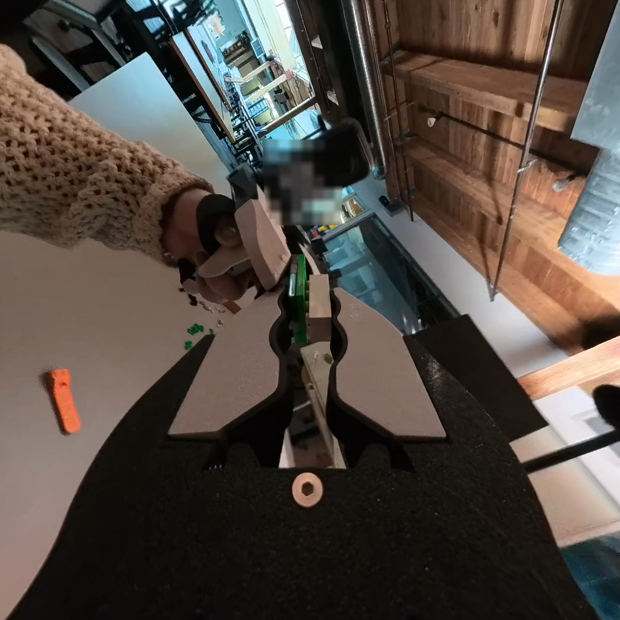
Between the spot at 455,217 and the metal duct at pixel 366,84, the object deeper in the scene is the spot at 455,217.
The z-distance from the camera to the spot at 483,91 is 8 feet.
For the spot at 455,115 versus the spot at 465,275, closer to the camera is the spot at 455,115.
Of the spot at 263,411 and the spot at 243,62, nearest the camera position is the spot at 263,411.
